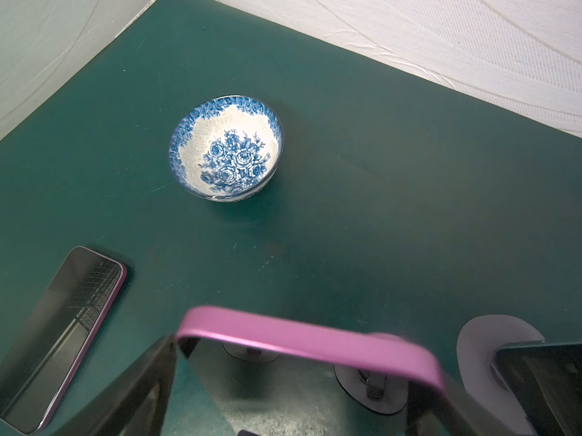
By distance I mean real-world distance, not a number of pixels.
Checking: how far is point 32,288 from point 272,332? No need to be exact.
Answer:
The distance is about 34 centimeters.
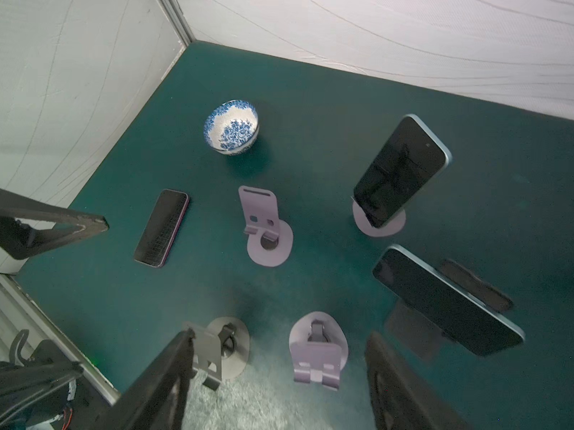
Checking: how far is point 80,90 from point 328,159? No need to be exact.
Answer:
The distance is about 58 centimeters.
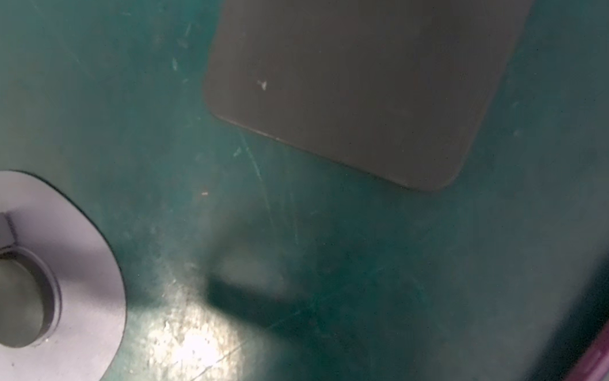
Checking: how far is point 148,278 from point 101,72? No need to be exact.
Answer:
The distance is about 6 centimeters.
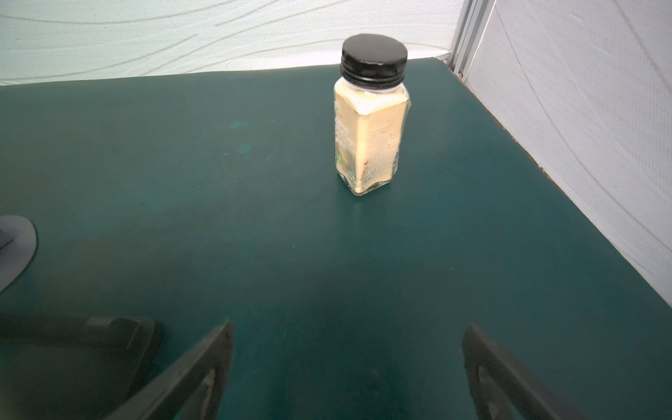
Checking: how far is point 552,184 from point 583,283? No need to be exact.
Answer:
The distance is about 9 centimeters.
